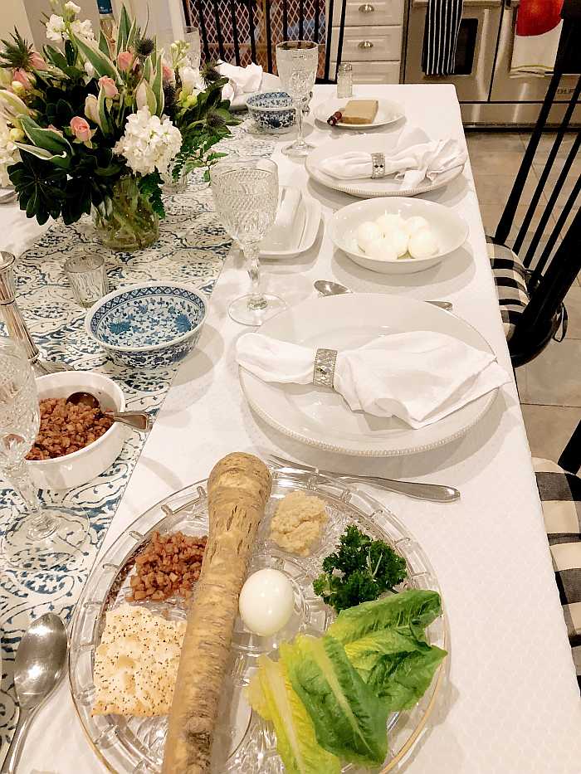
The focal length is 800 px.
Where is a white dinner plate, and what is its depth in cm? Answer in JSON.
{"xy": [329, 405], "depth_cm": 85.3}
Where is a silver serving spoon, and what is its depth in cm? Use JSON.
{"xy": [341, 289], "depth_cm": 103.8}
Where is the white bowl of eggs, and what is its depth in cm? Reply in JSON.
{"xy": [397, 233], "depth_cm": 107.2}
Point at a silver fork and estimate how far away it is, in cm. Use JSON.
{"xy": [378, 481], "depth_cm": 78.5}
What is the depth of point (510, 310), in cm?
136.1
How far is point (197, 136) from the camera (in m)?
1.108
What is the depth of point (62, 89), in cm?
99.7
